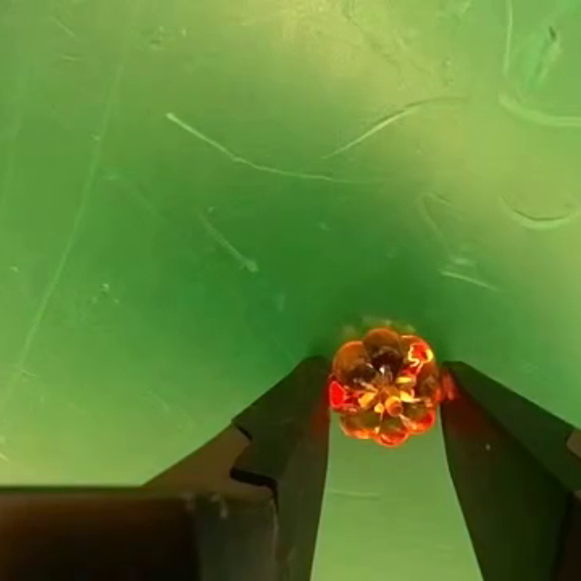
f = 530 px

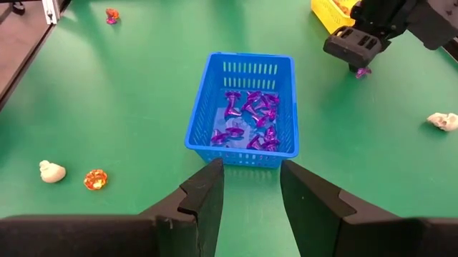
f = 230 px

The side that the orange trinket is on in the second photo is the left.
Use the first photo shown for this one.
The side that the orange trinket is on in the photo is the right.
